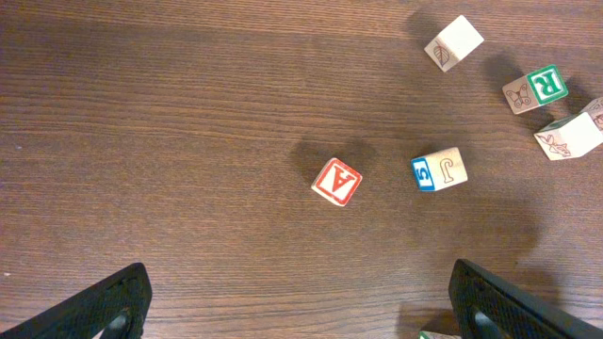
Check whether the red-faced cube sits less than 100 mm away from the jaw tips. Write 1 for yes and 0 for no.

0

